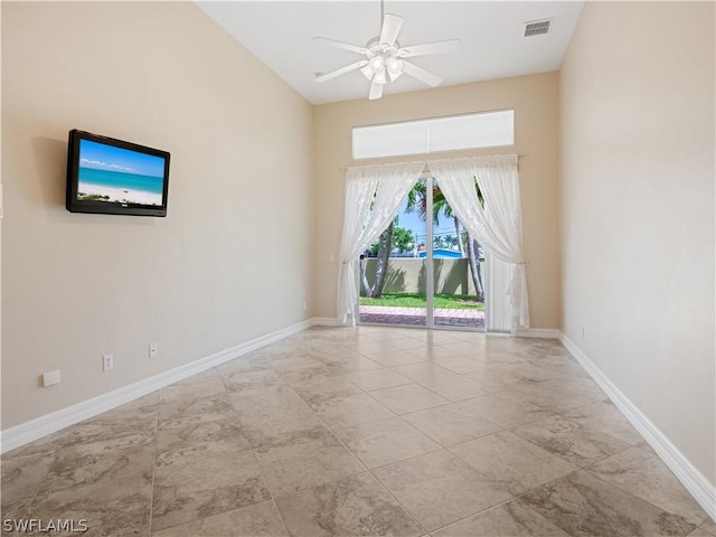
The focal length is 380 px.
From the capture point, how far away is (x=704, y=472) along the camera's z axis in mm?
1776

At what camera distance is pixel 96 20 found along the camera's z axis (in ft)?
9.29

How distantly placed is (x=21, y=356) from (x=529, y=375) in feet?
13.2

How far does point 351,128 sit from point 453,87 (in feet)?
5.47

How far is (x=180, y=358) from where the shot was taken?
3.67 metres

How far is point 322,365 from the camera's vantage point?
4.08 meters

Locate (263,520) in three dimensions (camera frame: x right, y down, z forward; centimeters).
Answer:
(-42, 113, 170)

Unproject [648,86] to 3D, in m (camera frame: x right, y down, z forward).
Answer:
(1.82, -1.14, 2.38)

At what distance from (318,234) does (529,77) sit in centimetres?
390

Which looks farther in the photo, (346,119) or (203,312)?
(346,119)

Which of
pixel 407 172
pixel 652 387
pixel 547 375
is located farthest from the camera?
pixel 407 172

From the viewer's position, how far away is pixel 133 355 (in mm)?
3170

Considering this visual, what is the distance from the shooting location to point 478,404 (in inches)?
117

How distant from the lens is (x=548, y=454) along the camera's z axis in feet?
7.25

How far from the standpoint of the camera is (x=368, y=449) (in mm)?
2305

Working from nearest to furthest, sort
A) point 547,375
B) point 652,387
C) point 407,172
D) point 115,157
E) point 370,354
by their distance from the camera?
point 652,387 → point 115,157 → point 547,375 → point 370,354 → point 407,172

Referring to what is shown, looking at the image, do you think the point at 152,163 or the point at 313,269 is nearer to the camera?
the point at 152,163

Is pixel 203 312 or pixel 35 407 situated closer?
pixel 35 407

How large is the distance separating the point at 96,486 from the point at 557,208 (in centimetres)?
561

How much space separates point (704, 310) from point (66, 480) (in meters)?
3.32

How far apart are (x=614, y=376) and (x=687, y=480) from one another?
1.21m

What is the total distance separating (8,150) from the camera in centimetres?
230

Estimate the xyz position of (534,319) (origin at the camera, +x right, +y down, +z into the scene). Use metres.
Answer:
(2.50, 0.72, 5.37)
